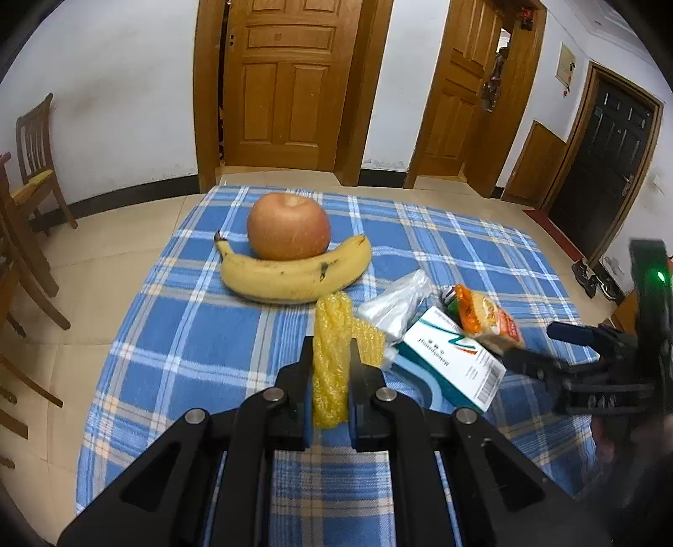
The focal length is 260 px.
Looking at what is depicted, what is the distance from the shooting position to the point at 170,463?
0.150ft

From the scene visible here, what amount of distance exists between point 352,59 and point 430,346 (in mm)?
1652

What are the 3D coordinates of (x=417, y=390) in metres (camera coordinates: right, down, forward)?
(0.061, 0.083, 0.171)

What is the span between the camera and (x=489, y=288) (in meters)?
0.260

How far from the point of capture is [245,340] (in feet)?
0.601

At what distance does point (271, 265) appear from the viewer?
0.637 feet

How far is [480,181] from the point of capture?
2.000m

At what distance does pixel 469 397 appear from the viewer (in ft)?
0.496

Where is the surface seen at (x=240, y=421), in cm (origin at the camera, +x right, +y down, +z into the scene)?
(-2.7, 4.1, 6.3)

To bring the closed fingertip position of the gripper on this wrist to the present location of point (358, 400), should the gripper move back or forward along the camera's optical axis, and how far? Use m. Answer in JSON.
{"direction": "back", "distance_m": 0.053}

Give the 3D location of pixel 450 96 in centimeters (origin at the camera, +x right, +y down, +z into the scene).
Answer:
(90.8, -140.9, 149.2)

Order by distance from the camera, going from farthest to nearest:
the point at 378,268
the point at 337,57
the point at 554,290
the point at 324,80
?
the point at 324,80 → the point at 337,57 → the point at 554,290 → the point at 378,268

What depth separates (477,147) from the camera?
1914 mm

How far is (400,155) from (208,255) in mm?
1610

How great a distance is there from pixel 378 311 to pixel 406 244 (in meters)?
0.136

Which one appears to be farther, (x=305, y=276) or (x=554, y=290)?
(x=554, y=290)

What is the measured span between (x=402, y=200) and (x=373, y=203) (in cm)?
136.4

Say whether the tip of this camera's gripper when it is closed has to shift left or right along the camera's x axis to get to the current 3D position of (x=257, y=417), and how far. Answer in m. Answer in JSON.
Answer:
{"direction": "left", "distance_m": 0.022}

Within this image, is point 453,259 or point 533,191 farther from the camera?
point 533,191

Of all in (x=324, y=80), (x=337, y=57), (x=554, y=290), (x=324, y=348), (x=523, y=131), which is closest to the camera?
(x=324, y=348)

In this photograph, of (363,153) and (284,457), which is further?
(363,153)

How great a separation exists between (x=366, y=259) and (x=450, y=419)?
17.5 centimetres

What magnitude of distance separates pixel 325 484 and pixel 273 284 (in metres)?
0.145

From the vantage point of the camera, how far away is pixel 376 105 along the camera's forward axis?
123.0 centimetres

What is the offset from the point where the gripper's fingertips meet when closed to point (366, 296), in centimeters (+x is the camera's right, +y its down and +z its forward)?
(2.9, -1.8, 9.8)

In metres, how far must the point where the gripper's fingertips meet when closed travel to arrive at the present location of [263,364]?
0.071

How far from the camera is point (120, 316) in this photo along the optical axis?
2.437 ft
